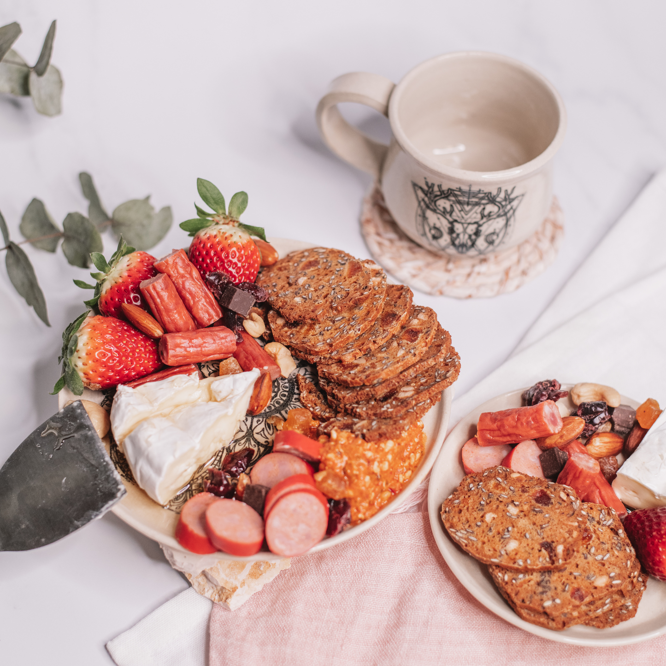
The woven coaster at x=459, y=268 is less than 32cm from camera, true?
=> no
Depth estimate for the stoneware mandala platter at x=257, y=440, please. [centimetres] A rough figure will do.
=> 47cm
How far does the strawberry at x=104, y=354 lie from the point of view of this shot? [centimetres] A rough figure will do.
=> 46cm
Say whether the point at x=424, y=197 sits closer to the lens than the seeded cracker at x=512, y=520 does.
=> no
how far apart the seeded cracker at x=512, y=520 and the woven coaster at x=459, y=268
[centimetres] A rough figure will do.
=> 18cm
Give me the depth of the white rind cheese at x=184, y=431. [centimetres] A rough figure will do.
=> 44cm
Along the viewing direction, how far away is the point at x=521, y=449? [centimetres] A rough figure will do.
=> 49cm
